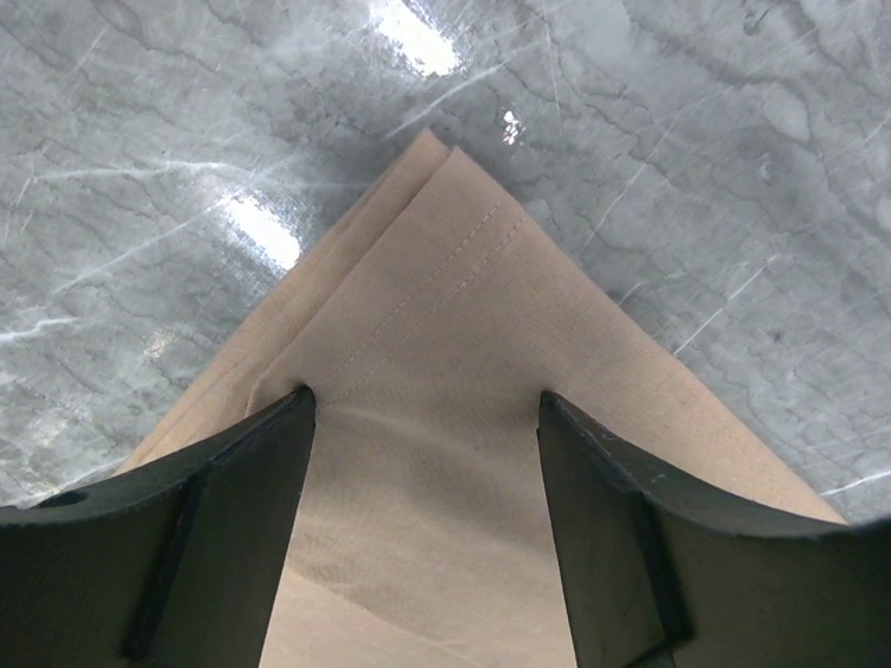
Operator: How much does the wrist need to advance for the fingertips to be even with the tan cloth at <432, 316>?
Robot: 1.7 cm or so.
